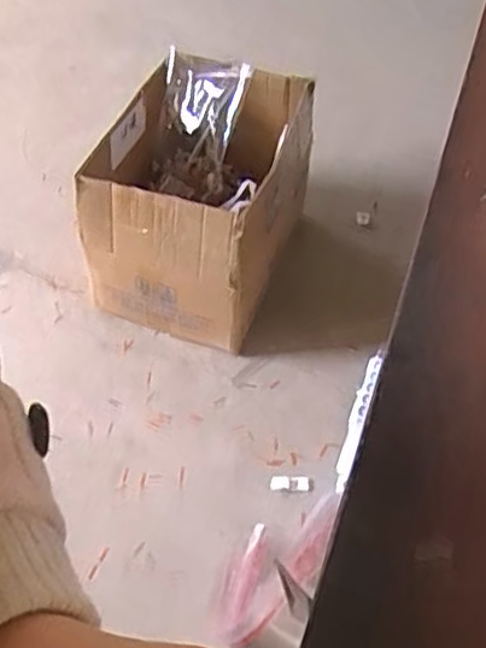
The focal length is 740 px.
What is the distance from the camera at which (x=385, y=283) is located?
52.76 inches

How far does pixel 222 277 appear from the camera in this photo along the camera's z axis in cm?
111.0

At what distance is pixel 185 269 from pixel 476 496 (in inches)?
31.44

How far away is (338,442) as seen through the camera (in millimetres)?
1174

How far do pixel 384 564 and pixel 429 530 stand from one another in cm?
3.0

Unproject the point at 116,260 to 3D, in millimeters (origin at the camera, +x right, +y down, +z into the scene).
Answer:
(-203, -102, 1172)

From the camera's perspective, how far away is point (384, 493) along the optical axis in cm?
36.5

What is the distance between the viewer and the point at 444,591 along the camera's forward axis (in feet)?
1.111

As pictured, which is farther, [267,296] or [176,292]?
[267,296]

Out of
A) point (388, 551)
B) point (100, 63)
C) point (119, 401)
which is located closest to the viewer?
point (388, 551)

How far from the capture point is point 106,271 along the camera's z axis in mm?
1197

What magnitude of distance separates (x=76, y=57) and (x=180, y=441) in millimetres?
1067

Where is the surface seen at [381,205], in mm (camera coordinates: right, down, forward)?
(272, -236, 1477)

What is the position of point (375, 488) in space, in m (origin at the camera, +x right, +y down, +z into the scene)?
(0.063, 0.078, 0.365)

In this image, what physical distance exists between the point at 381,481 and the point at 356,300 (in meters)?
0.978

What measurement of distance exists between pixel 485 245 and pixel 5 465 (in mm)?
321

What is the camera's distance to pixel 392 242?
4.736ft

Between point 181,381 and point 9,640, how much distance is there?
0.988 metres

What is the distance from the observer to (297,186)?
1338mm

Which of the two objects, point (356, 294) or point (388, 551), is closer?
point (388, 551)

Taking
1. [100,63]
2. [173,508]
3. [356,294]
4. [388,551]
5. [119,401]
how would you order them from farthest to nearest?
1. [100,63]
2. [356,294]
3. [119,401]
4. [173,508]
5. [388,551]

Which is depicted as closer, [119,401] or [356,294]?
[119,401]

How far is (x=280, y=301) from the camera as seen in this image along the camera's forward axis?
135.4 cm
